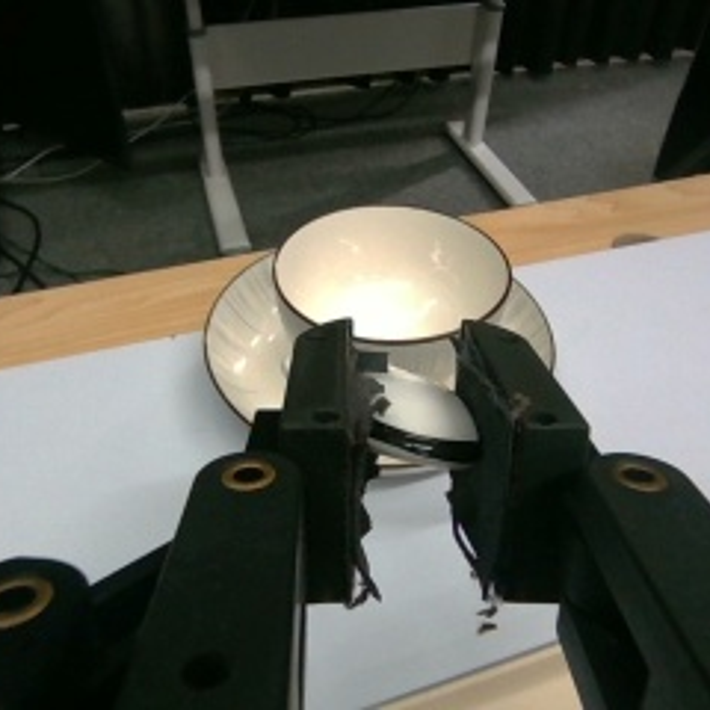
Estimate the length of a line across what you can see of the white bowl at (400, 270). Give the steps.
Real size ≈ 11.4 cm
Edge pixels: (273, 275), (510, 275)
Size in pixels = 510 − 273 = 237 px
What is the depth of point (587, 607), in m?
0.075
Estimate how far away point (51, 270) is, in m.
1.455
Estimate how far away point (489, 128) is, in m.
1.964
